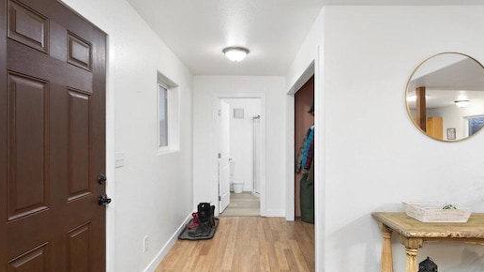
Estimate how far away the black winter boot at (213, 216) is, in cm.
403.1
